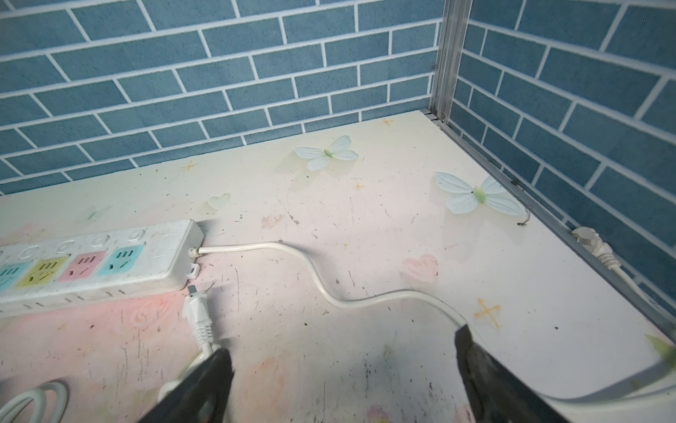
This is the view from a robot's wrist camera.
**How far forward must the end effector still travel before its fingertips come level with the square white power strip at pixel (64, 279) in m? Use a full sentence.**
The remaining forward travel before the fingers are even with the square white power strip is 0.130 m.

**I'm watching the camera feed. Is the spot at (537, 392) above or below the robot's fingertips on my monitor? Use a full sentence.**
In the frame, the spot at (537, 392) is below the robot's fingertips.

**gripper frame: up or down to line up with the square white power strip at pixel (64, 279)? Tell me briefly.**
You'd move down.

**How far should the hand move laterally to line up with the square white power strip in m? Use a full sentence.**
The horizontal offset in the image from the tool tip to the square white power strip is 0.291 m left.

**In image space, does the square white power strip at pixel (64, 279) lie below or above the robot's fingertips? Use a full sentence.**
In the image, the square white power strip at pixel (64, 279) is above the robot's fingertips.

